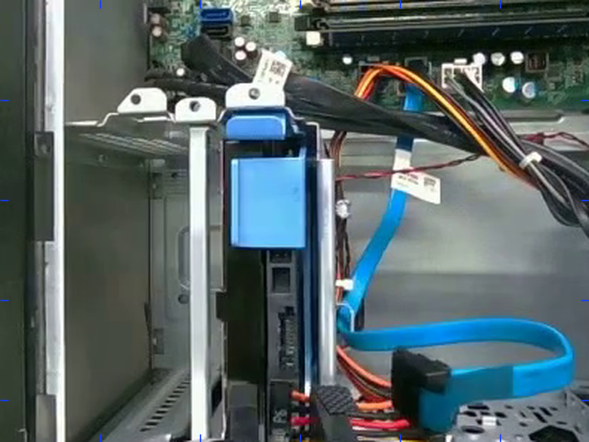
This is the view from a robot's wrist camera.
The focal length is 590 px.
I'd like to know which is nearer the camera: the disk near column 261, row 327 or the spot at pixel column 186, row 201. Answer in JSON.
{"estimate": "disk near column 261, row 327"}

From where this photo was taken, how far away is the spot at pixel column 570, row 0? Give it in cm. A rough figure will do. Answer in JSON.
{"estimate_cm": 29}

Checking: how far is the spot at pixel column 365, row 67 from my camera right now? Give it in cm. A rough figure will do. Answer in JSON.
{"estimate_cm": 29}

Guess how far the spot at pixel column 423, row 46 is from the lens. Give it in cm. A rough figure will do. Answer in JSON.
{"estimate_cm": 30}

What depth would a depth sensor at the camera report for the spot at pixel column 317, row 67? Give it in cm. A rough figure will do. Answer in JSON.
{"estimate_cm": 31}

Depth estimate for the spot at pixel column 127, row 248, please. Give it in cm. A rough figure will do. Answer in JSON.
{"estimate_cm": 29}

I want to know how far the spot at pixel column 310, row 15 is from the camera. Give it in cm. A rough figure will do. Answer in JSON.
{"estimate_cm": 30}

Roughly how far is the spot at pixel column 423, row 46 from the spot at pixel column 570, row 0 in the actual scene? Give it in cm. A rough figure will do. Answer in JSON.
{"estimate_cm": 7}

